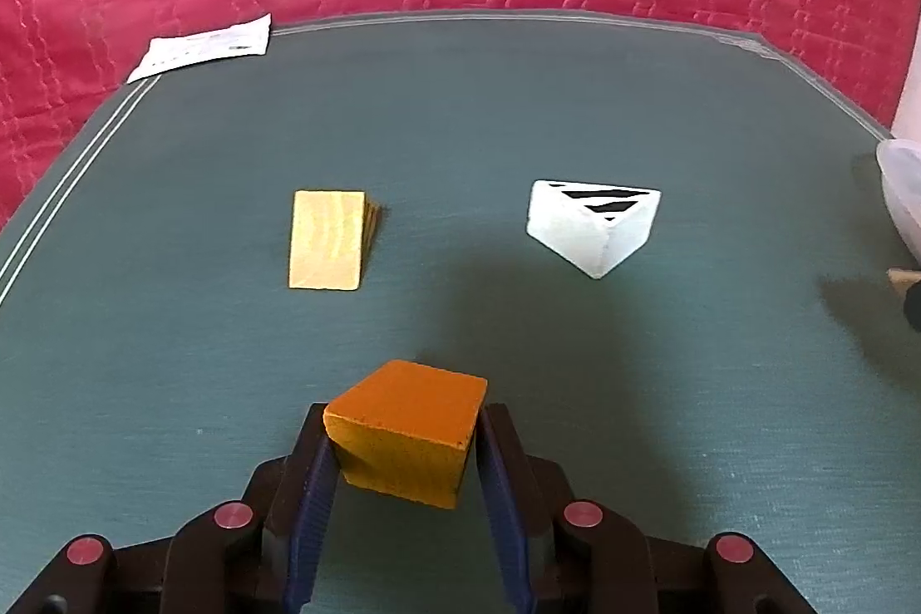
> The white paper slip is not as close as the orange wooden block located at (406, 428) to which side edge of the photo, right or left?
right
> If the white paper slip were moved halfway toward the orange wooden block located at (406, 428), would it then be left of the orange wooden block located at (406, 428) in the camera's view?
yes
> If the picture were mirrored top-to-bottom, would the white paper slip then sit nearer the bottom edge than the yellow wedge?
yes
> Reading the photo as a north-up map, which of the orange wooden block located at (406, 428) or the yellow wedge would you reach first when walking in from its southern edge?
the orange wooden block
> If the items were numbered upward starting from the bottom of the picture, which of the white paper slip or the orange wooden block located at (406, 428) gets the smaller number?
the orange wooden block
